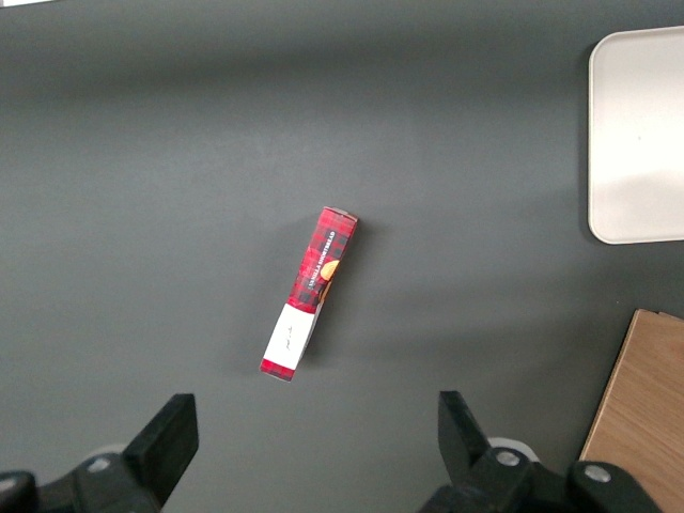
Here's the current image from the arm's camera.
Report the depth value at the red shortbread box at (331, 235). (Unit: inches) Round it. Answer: 19 in.
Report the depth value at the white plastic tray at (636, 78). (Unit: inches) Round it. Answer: 20 in.
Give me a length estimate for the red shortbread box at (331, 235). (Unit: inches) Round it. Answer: 8 in.
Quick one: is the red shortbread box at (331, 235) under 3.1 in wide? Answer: Yes.
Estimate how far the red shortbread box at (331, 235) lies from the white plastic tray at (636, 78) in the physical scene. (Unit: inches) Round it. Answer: 17 in.
